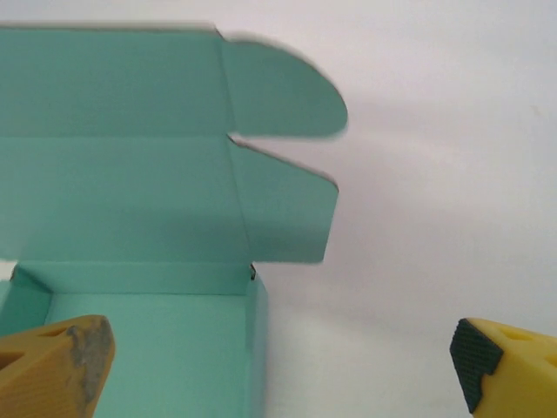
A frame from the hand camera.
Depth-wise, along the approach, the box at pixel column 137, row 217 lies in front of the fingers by 6 cm.
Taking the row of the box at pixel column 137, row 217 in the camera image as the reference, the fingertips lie below it.
